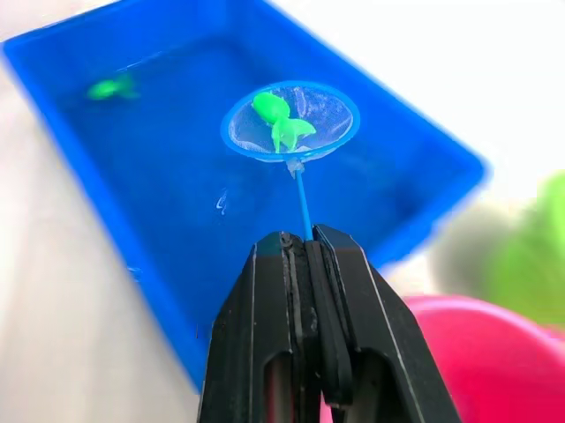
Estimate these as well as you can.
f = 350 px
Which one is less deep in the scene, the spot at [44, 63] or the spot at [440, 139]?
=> the spot at [440, 139]
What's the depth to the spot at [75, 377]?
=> roughly 201 mm
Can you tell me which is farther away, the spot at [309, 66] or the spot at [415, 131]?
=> the spot at [309, 66]
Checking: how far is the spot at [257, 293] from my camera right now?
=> roughly 62 mm
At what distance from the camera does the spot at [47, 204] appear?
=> roughly 258 mm
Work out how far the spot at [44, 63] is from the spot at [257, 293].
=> roughly 287 mm
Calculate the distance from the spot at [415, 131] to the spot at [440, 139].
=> roughly 16 mm
